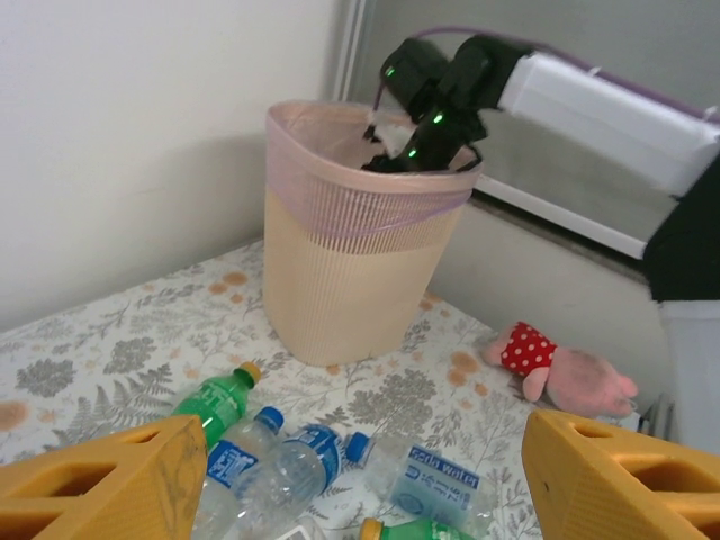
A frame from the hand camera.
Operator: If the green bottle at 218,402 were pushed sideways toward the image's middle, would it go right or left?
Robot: right
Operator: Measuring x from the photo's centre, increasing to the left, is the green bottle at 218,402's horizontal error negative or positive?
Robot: positive
